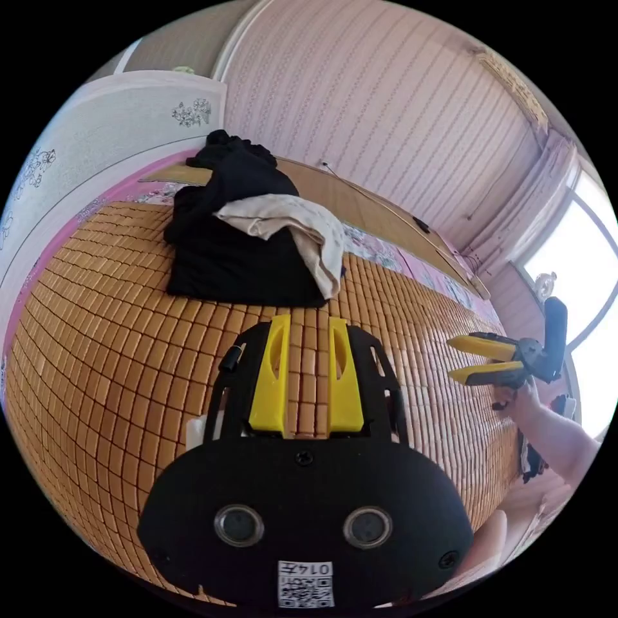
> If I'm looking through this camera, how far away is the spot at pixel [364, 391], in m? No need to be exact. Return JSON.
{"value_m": 0.07}
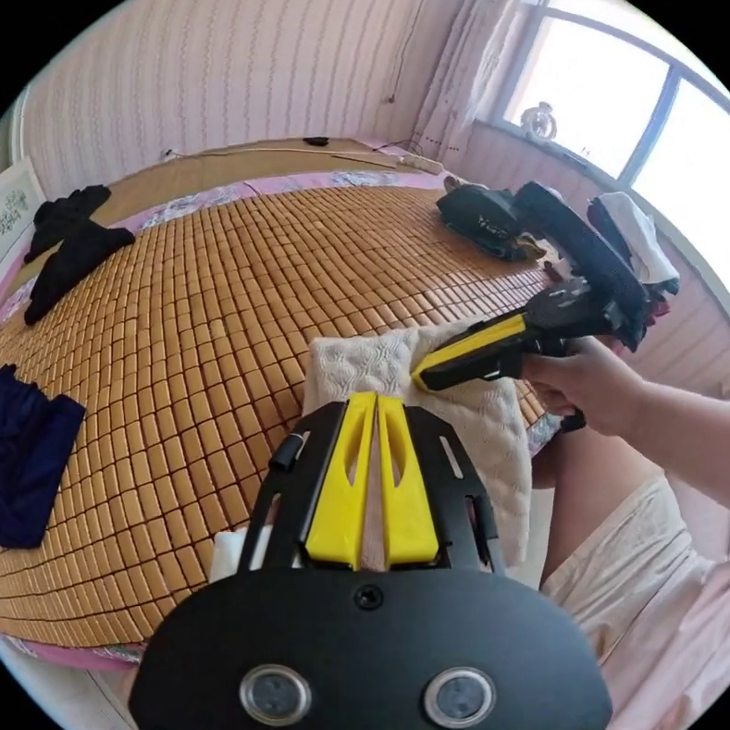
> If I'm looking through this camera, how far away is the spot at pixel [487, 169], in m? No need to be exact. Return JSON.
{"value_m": 1.50}
